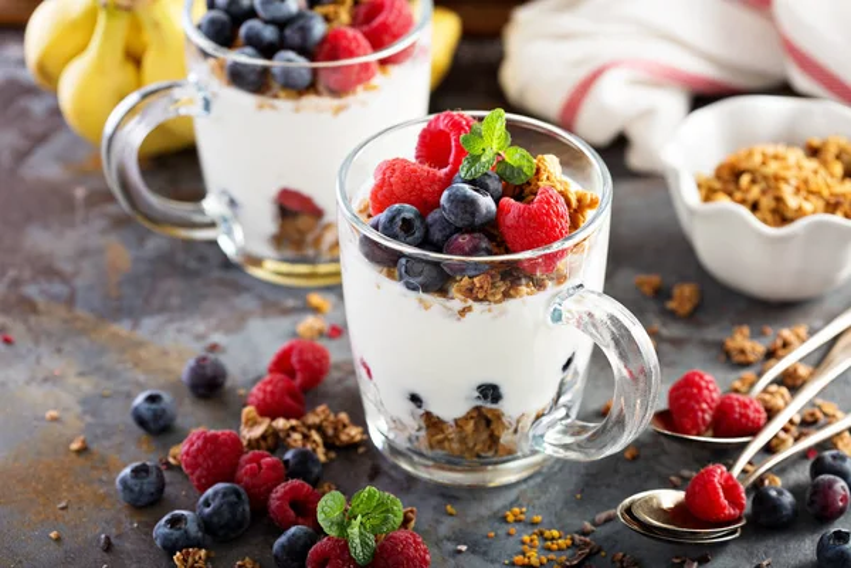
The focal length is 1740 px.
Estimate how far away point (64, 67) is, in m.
0.679
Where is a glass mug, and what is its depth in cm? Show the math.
Position in the image: (497, 342)
Edge pixels: (366, 141), (573, 459)
Size in pixels = sqrt((573 - 366)^2 + (459 - 141)^2) = 379 px
Physical size: about 11.0 cm
Distance from the camera = focal length * physical size / size in pixels = 1740 * 11.0 / 379 = 50.5 cm
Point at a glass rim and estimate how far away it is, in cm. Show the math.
Position in the image: (490, 259)
Edge pixels: (339, 202), (612, 188)
Size in pixels = sqrt((612 - 339)^2 + (202 - 188)^2) = 273 px
Physical size: about 7.8 cm
Distance from the camera = focal length * physical size / size in pixels = 1740 * 7.8 / 273 = 49.7 cm
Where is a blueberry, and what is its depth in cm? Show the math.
Position in the image: (224, 511)
Edge pixels: (224, 483), (224, 540)
Size in pixels = 540 - 483 = 57 px
Physical size: about 1.7 cm
Distance from the camera = focal length * physical size / size in pixels = 1740 * 1.7 / 57 = 51.9 cm
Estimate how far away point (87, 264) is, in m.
0.632
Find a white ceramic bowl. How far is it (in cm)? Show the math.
Position in the image: (738, 227)
Edge pixels: (724, 100), (793, 300)
Size in pixels = sqrt((793 - 724)^2 + (300 - 100)^2) = 212 px
Physical size: about 7.3 cm
Distance from the camera = focal length * physical size / size in pixels = 1740 * 7.3 / 212 = 59.9 cm
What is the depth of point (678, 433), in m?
0.542
